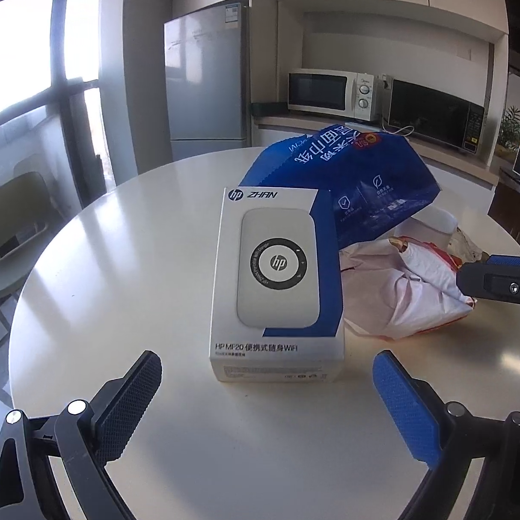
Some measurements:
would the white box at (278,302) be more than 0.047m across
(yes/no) yes
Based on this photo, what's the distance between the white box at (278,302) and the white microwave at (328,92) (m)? They're about 1.298m apart.
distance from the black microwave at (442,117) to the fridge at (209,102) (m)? The distance is about 1.113m.
